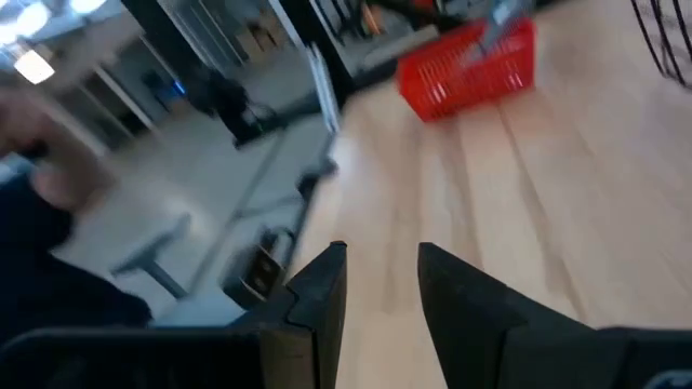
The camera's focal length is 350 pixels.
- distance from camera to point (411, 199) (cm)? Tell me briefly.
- Roughly 33.9 centimetres.
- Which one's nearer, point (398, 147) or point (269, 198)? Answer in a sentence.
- Point (398, 147) is the nearer one.
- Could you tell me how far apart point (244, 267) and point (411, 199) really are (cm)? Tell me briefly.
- roughly 16.5 centimetres
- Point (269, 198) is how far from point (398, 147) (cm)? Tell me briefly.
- approx 203.3 centimetres
